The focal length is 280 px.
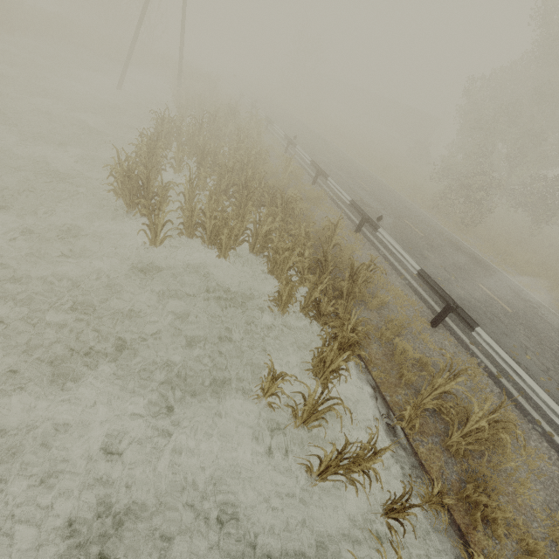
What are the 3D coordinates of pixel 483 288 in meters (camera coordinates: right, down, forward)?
(8.11, 0.36, 11.12)

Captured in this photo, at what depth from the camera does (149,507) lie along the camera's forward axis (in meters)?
3.89

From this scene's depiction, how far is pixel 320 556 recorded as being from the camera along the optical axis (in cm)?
405

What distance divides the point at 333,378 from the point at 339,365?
2.45 ft

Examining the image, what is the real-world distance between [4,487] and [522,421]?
31.6ft

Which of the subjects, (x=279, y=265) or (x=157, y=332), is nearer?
(x=157, y=332)

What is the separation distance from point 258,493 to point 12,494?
3264 millimetres

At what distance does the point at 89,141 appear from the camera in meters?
11.9

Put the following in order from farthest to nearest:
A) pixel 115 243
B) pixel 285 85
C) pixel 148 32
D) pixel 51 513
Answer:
pixel 285 85
pixel 148 32
pixel 115 243
pixel 51 513

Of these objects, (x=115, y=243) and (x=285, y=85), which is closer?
(x=115, y=243)

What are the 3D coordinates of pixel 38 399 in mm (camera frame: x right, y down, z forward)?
(-3827, 1910, 4445)

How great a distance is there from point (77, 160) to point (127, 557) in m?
12.0

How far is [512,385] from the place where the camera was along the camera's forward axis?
7207mm

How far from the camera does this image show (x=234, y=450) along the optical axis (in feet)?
15.6

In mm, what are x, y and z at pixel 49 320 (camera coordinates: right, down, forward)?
(-4510, 796, 5477)

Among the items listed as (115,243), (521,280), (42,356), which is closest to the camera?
(42,356)

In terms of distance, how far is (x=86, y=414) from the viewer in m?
4.50

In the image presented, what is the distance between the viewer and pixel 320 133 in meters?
29.5

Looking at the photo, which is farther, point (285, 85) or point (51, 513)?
point (285, 85)

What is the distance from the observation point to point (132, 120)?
51.1ft

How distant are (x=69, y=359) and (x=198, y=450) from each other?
2853 mm
